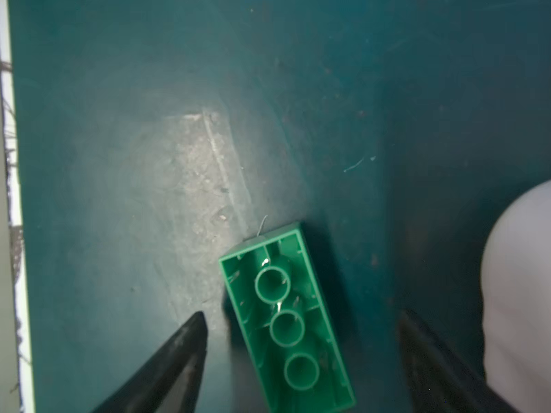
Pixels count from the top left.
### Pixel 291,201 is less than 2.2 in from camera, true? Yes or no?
No

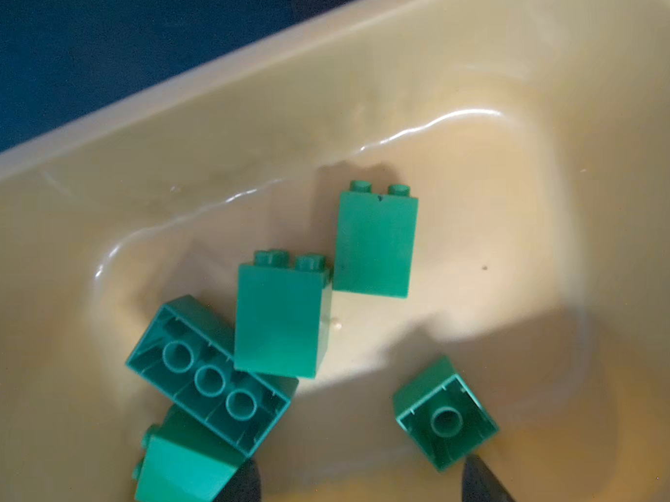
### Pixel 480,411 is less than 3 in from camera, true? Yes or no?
No

